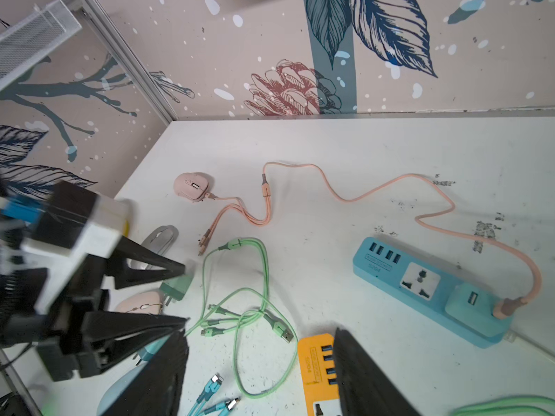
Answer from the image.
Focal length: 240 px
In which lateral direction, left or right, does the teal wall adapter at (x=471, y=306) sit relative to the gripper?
right
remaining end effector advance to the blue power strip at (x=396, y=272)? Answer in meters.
0.175 meters
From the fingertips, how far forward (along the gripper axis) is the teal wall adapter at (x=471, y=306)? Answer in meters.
0.099 meters
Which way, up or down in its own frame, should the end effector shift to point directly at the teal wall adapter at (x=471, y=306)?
down
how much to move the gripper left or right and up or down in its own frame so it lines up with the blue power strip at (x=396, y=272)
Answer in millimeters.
172 millimeters to the right, 117 millimeters down
